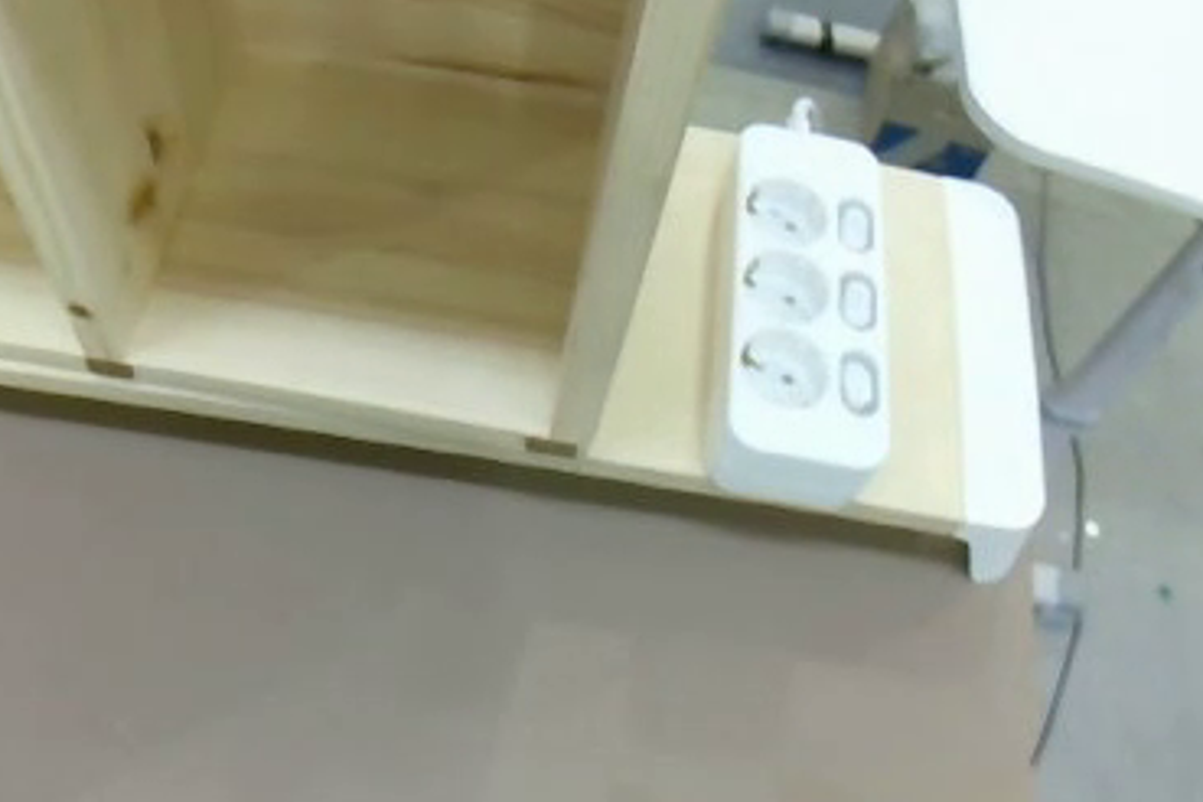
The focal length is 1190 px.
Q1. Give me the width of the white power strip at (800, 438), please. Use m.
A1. 0.072 m, roughly.

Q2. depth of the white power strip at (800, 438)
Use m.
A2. The white power strip at (800, 438) sits about 0.456 m away.

